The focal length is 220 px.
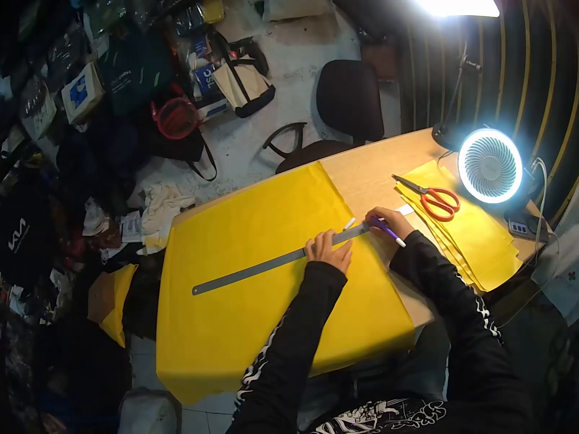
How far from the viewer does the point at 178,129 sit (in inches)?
38.81

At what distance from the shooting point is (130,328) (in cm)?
133.0

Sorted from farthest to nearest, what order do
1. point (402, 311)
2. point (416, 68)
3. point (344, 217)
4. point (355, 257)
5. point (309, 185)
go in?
point (416, 68) > point (309, 185) > point (344, 217) > point (355, 257) > point (402, 311)

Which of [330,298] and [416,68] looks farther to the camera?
[416,68]

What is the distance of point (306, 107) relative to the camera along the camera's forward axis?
1232 mm

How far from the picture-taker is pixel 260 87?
97.6cm

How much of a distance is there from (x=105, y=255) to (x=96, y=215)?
0.328 metres

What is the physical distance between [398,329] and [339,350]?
4.65 inches

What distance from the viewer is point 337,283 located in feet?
1.360

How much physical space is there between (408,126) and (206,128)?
50.91 inches

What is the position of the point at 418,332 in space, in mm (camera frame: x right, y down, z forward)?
(441, 393, 595)

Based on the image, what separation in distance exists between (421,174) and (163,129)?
113.6cm

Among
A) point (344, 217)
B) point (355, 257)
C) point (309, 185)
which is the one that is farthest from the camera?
point (309, 185)

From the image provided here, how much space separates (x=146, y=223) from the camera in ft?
4.424

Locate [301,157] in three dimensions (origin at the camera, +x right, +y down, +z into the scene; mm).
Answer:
(71, -362, 1333)

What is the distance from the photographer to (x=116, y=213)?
4.539 feet

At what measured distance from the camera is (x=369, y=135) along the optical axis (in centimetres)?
110.4

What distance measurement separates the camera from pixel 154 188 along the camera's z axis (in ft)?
4.346

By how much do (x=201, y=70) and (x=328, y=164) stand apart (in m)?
0.786

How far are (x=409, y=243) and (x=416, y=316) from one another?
14.8cm

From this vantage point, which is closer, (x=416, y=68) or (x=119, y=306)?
(x=416, y=68)

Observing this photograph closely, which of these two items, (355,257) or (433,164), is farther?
(433,164)

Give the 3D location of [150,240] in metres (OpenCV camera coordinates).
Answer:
(-0.977, 0.155, 1.336)
